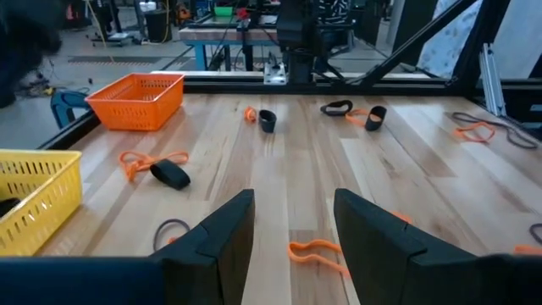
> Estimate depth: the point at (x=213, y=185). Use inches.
13.1 in
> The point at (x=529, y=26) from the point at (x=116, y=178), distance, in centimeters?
325.1 cm
